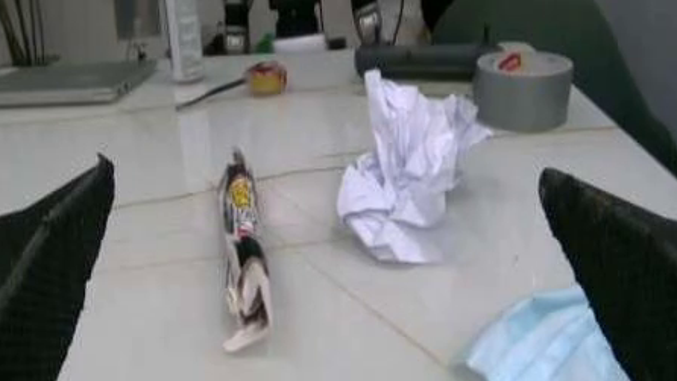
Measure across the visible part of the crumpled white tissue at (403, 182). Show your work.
Physical size: about 15.0 cm
Opposite edges: (379, 259), (430, 98)
Size in the image = sqrt((430 - 379)^2 + (259 - 98)^2) = 169 px
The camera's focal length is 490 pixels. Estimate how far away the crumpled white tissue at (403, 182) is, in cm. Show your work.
Distance = focal length * physical size / size in the image = 490 * 15.0 / 169 = 43.5 cm
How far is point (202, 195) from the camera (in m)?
0.497
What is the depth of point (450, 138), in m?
0.426
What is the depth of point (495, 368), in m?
0.269
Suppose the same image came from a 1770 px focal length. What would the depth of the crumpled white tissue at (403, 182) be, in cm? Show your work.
Distance = focal length * physical size / size in the image = 1770 * 15.0 / 169 = 157.1 cm
